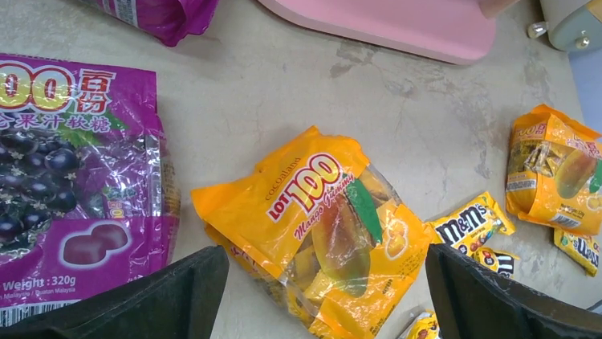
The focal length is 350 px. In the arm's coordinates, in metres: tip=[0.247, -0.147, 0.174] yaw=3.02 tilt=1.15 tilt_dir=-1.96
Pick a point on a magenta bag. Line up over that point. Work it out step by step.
Magenta bag: at (171, 18)
Spot straight below the gripper: (256, 262)
Error right in the image: about -0.071 m
Error up in the image: about 0.171 m
Image right, in the arm's axes = (cos(yaw), sin(yaw)) = (cos(3.02), sin(3.02)) = (-0.993, 0.121)
Image up, in the arm's axes = (-sin(yaw), cos(yaw)) = (-0.121, -0.993)
Move = error right * image right + error up * image up = -0.071 * (-0.993, 0.121) + 0.171 * (-0.121, -0.993) = (0.050, -0.178) m
Goal = tip + move = (0.247, -0.147) + (0.050, -0.178) = (0.297, -0.325) m
Length of the move = sqrt(0.050^2 + (-0.178)^2) = 0.185 m
Lined up already (within 0.02 m)? 0.185 >= 0.02, so no
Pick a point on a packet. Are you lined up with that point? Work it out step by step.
Packet: at (556, 198)
Spot straight below the gripper: (256, 262)
Error right in the image: about 0.393 m
Error up in the image: about 0.092 m
Image right, in the arm's axes = (cos(yaw), sin(yaw)) = (cos(3.02), sin(3.02)) = (-0.993, 0.121)
Image up, in the arm's axes = (-sin(yaw), cos(yaw)) = (-0.121, -0.993)
Move = error right * image right + error up * image up = 0.393 * (-0.993, 0.121) + 0.092 * (-0.121, -0.993) = (-0.401, -0.044) m
Goal = tip + move = (0.247, -0.147) + (-0.401, -0.044) = (-0.154, -0.191) m
Length of the move = sqrt((-0.401)^2 + (-0.044)^2) = 0.403 m
Lined up (within 0.02 m)? 0.403 >= 0.02, so no
